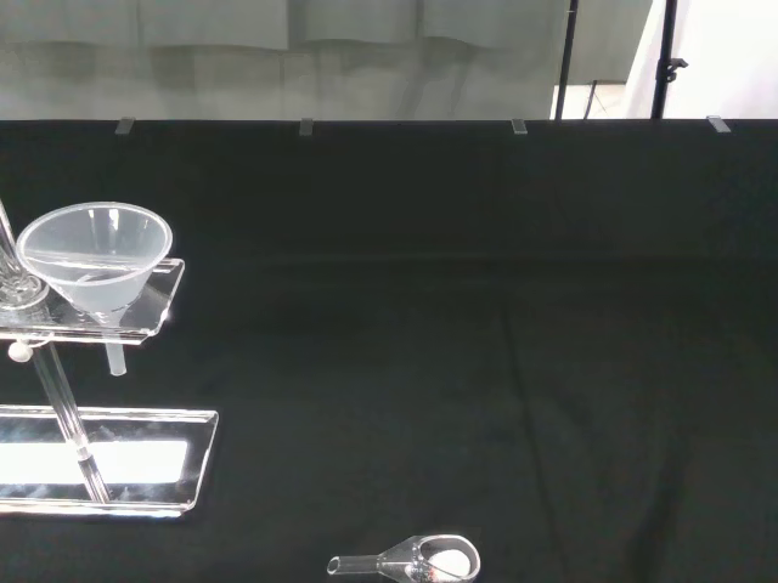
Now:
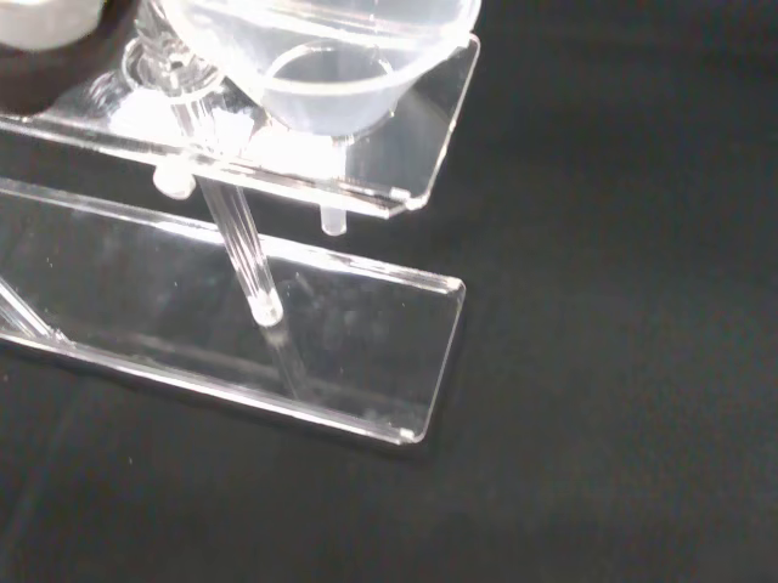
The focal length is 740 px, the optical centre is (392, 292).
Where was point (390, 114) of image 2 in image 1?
[138, 297]
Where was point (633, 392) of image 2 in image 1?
[326, 457]
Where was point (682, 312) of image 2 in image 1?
[353, 408]
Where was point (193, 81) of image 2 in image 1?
[30, 298]
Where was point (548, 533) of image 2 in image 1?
[276, 545]
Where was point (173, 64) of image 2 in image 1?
[18, 291]
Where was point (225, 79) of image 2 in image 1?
[50, 290]
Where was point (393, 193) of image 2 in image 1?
[141, 331]
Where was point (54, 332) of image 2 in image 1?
out of view
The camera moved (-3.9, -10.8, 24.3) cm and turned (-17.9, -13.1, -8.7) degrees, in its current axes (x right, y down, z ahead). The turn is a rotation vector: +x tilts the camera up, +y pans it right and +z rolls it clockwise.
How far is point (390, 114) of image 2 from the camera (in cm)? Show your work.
Same point in image 1: (138, 297)
Lens distortion: small
Without the rotation = (138, 297) rotated by (17.9, 13.1, 8.7) degrees = (328, 37)
Disparity in y = 37 - 114 = -77 px
Pixels from centre = 37 - 292 = -255 px
Depth = (focal length × move down - pixels from centre × move ahead) / disparity = (740 × (-10.8) - (-255) × 24.3) / (-77) = (-7992 - (-6196.5)) / (-77) = -1795.5 / (-77) = 23.3 cm
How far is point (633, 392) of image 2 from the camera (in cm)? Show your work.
Same point in image 1: (326, 457)
Lens distortion: small
Without the rotation = (326, 457) rotated by (17.9, 13.1, 8.7) degrees = (490, 224)
Disparity in y = 224 - 392 = -168 px
Pixels from centre = 224 - 292 = -68 px
Depth = (focal length × move down - pixels from centre × move ahead) / disparity = (740 × (-10.8) - (-68) × 24.3) / (-168) = (-7992 - (-1652.4)) / (-168) = -6339.6 / (-168) = 37.7 cm
